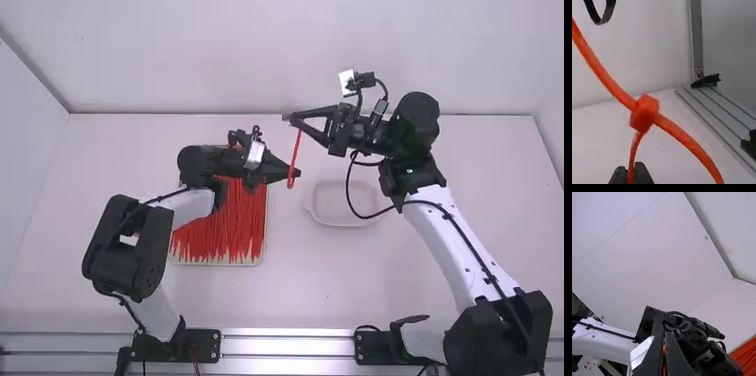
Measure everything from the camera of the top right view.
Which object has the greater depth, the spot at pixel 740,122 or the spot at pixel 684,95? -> The spot at pixel 684,95.
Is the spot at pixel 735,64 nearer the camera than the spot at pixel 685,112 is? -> No.
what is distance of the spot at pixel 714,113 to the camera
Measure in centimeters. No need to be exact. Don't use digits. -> Seventy-one centimetres.
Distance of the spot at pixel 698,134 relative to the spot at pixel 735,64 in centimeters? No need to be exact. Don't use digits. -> Forty-four centimetres.
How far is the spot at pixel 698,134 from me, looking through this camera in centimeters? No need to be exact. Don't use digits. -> Sixty-seven centimetres.
